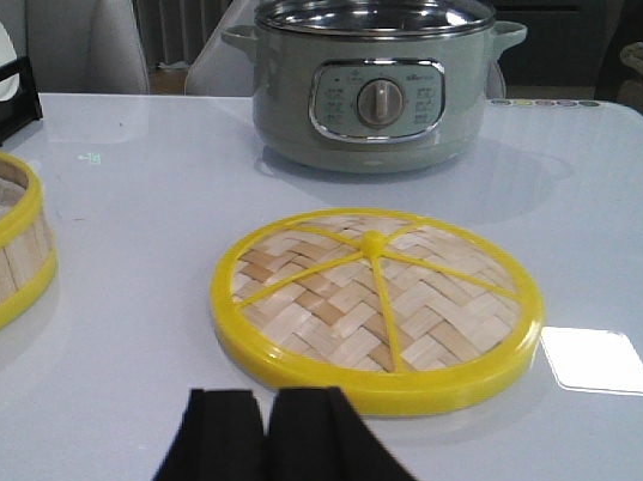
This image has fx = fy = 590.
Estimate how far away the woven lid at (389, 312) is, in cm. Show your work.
Real size: about 21.3 cm
Endpoints: (219, 262), (531, 355)
Apparent size = sqrt((531 - 219)^2 + (355 - 262)^2) = 326 px
Depth = focal length * real size / apparent size = 590 * 21.3 / 326 = 38.5 cm
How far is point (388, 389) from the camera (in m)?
0.318
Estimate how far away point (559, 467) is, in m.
0.299
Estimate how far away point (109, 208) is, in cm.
55.5
